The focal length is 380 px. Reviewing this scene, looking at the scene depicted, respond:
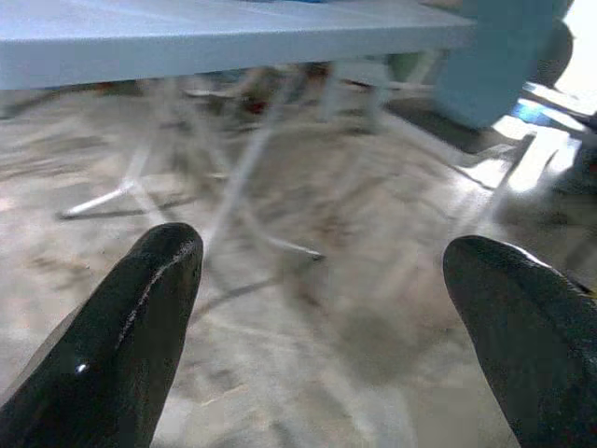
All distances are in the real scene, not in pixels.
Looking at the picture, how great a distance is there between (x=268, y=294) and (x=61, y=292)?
1.671 ft

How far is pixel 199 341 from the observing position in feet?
2.97

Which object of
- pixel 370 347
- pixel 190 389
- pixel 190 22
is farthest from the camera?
pixel 370 347

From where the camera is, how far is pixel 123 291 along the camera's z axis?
67mm

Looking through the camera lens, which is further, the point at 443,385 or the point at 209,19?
the point at 443,385

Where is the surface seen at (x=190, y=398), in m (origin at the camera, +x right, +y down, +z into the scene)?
(-0.238, 0.373, 0.814)

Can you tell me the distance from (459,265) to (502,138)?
1266 millimetres

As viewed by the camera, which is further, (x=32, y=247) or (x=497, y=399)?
(x=32, y=247)

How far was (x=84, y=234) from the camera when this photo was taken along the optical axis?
3.481ft

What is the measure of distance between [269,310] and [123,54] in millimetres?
752

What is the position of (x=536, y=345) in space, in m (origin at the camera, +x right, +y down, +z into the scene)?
(0.041, 0.021, 0.066)

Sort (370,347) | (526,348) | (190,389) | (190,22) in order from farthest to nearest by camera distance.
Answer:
(370,347), (190,389), (190,22), (526,348)

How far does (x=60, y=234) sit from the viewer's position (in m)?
1.04

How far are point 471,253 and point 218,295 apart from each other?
3.168ft

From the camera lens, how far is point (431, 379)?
95.5cm

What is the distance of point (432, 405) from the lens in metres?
0.91

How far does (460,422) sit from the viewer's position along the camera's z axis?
2.927 feet

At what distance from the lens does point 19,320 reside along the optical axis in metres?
0.85

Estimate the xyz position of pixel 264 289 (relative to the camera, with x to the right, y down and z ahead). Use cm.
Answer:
(-10.2, 18.0, 104.6)

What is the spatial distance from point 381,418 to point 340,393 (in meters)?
0.11

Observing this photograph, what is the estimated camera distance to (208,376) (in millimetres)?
852

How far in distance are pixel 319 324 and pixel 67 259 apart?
681 mm
